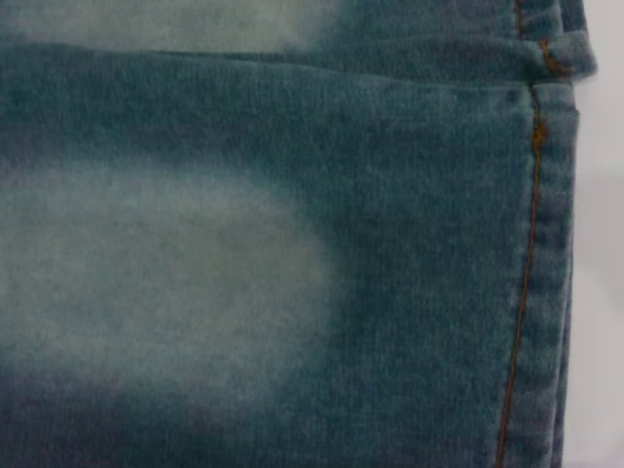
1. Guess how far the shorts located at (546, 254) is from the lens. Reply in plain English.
Looking through the camera, the shorts located at (546, 254) is about 210 millimetres away.
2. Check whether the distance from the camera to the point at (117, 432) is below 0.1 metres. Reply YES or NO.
NO.
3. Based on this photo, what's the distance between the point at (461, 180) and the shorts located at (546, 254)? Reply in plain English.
From the point at (461, 180) to the shorts located at (546, 254) it is 40 millimetres.
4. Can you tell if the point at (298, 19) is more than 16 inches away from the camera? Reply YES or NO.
NO.
